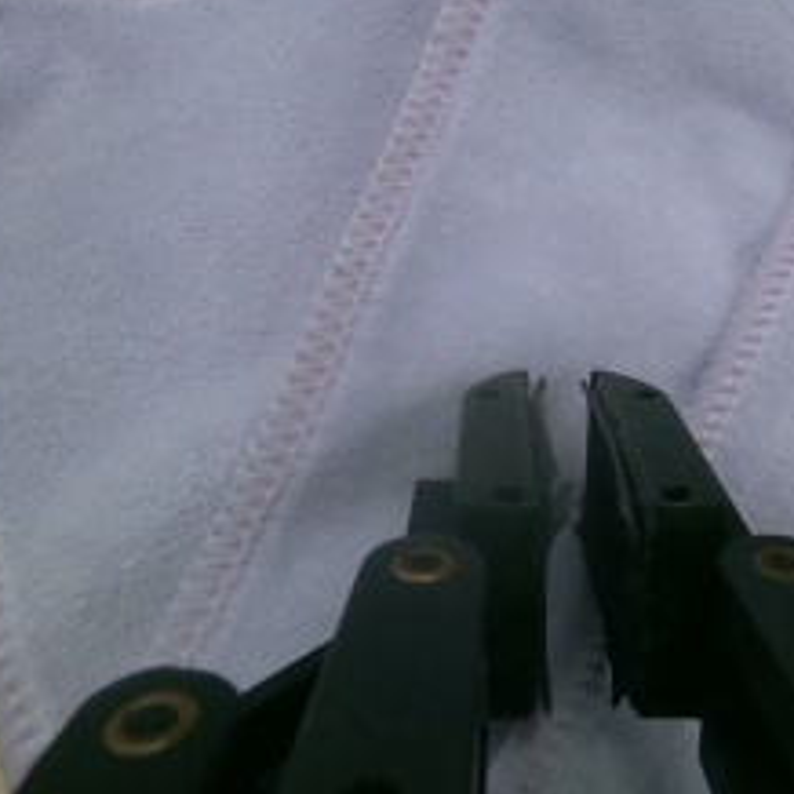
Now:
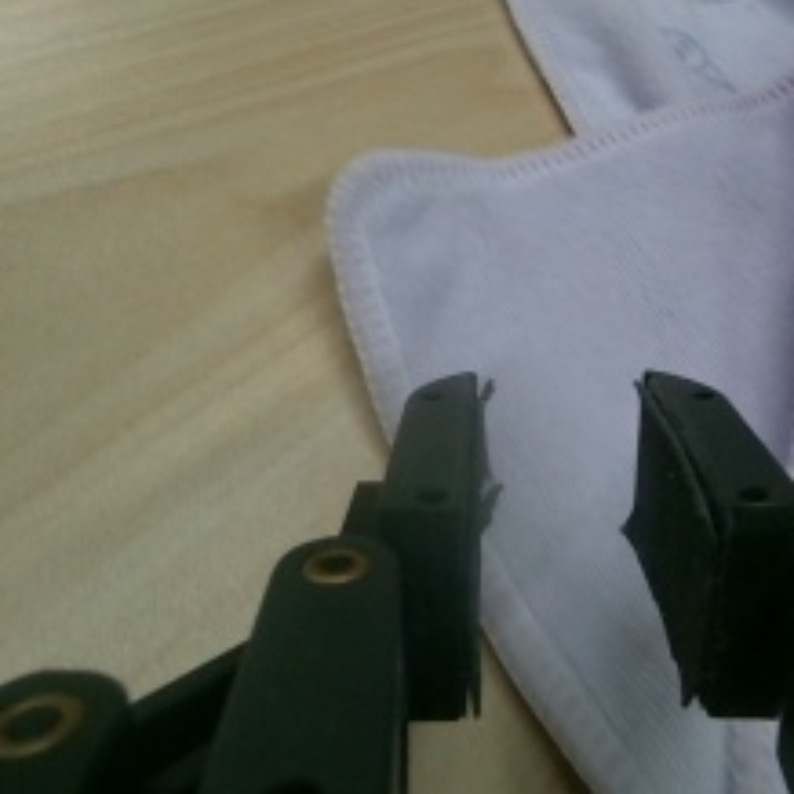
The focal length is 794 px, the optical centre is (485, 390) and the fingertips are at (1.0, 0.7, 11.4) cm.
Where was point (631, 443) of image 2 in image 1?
[582, 446]
